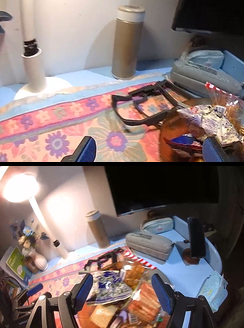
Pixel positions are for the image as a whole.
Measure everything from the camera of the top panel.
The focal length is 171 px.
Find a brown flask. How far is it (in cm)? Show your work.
Position in the image: (128, 42)
Edges: (113, 41), (139, 44)
Span in pixels = sqrt((139 - 113)^2 + (44 - 41)^2) = 26 px
Physical span ≈ 6.7 cm
Depth = focal length * physical span / span in pixels = 171 * 6.7 / 26 = 44.1 cm
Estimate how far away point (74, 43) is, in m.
0.41
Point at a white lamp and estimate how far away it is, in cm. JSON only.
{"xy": [31, 36], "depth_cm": 28.0}
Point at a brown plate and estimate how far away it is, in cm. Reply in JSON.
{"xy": [163, 142], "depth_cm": 26.7}
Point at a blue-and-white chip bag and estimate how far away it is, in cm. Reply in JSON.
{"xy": [212, 124], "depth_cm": 21.7}
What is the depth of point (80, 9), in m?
0.36
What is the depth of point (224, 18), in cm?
47.9
